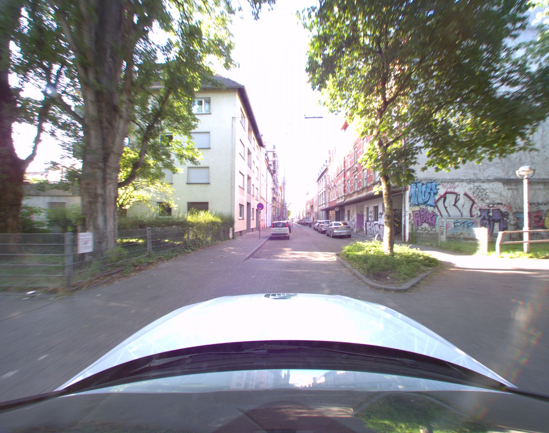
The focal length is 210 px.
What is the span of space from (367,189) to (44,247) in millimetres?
22348

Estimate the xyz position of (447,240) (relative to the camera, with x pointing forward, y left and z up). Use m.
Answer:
(12.58, -10.35, -1.52)

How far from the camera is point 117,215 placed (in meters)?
6.44

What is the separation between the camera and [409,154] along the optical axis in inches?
245

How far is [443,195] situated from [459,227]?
2.11 metres

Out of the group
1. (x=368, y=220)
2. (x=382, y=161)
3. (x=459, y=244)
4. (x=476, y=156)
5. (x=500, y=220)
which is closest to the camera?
(x=382, y=161)

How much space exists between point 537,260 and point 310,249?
8511mm

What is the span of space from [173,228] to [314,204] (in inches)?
2393

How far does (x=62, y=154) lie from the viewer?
534cm

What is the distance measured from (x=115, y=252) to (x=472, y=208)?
18511 mm

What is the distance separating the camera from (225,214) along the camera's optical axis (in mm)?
15954

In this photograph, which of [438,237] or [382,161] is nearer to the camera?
[382,161]

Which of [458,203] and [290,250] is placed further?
[458,203]

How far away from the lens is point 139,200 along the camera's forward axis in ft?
44.0

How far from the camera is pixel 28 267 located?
5.69 metres

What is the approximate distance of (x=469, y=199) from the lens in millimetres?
13162

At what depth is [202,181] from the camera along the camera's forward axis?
1629 centimetres

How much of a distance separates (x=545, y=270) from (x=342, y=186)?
25364 millimetres

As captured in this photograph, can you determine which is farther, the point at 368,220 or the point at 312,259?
the point at 368,220

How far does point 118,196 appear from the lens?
628 cm

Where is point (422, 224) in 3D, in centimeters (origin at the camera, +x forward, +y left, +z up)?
(1326, -930, -57)

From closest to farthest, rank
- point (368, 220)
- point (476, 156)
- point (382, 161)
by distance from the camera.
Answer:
point (382, 161) < point (476, 156) < point (368, 220)

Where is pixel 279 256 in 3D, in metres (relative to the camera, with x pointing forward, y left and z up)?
(9.11, -0.04, -1.80)
